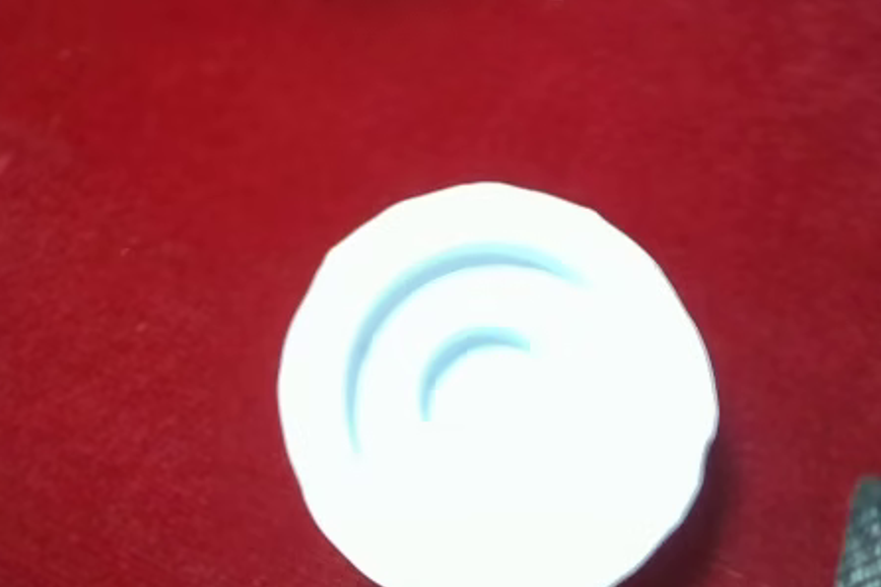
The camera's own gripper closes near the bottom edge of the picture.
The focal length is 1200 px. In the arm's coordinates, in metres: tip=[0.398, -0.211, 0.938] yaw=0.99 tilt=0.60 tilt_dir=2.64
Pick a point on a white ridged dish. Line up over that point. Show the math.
White ridged dish: at (499, 394)
Where the gripper would land: (365, 534)
Gap right in the image ≈ 0.034 m
Gap up in the image ≈ 0.034 m
Image right, in the arm's axes = (cos(yaw), sin(yaw)) = (cos(0.99), sin(0.99)) = (0.549, 0.836)
Image up, in the arm's axes = (-sin(yaw), cos(yaw)) = (-0.836, 0.549)
Move = gap right × image right + gap up × image up = 0.034 × (0.549, 0.836) + 0.034 × (-0.836, 0.549) = (-0.010, 0.047) m
Target = tip + move = (0.398, -0.211) + (-0.010, 0.047) = (0.388, -0.164) m
Length of the move = √((-0.010)² + 0.047²) = 0.048 m
Lined up already (within 0.02 m)? 0.048 ≥ 0.02, so no
